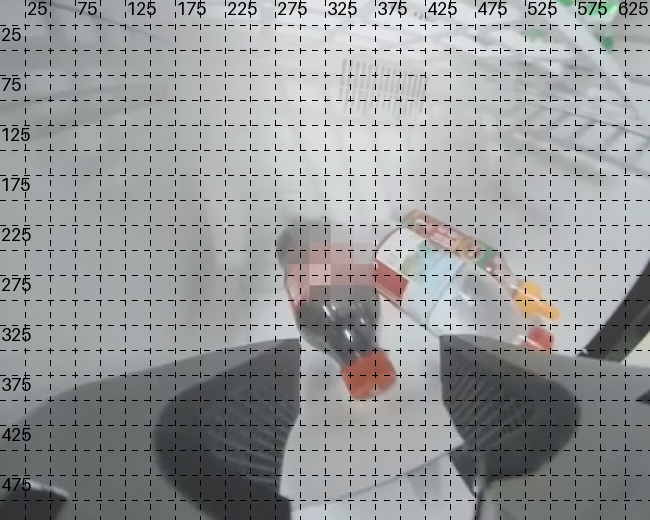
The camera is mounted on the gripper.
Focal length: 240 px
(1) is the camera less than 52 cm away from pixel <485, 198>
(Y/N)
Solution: Y.
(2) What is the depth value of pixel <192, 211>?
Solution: 20.1 cm or so.
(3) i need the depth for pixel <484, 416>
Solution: It's roughly 6.0 cm from the lens.
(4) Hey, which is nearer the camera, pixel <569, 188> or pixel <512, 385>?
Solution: Should be pixel <512, 385>.
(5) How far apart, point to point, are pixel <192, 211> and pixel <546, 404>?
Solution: I get 24.0 cm.
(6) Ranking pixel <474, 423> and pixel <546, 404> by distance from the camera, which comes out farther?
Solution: That would be pixel <474, 423>.
